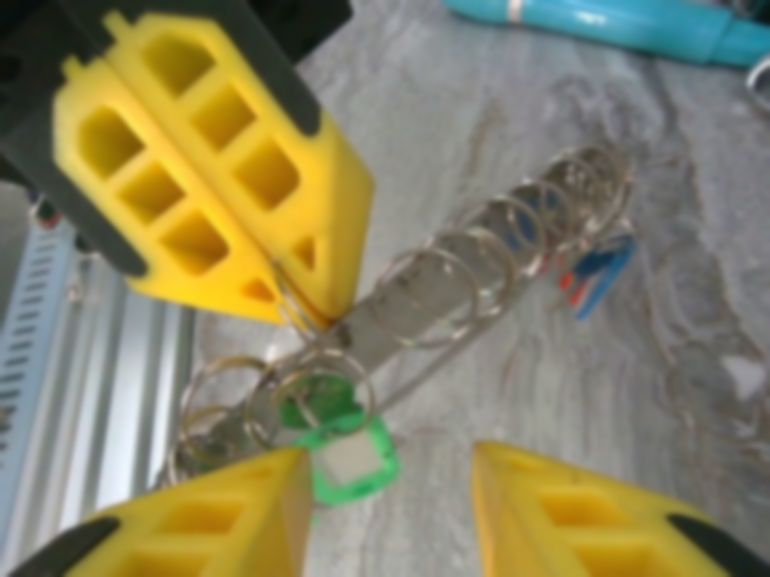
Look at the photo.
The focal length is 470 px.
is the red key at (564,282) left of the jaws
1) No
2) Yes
1
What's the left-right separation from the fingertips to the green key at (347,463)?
Left 0.4 inches
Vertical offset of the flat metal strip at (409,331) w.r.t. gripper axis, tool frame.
Up 0.7 inches
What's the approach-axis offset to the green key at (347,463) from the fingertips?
0.4 inches
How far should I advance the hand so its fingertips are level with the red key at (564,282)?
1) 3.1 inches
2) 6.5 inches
2
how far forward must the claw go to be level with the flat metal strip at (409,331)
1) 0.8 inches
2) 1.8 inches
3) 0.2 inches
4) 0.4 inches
1
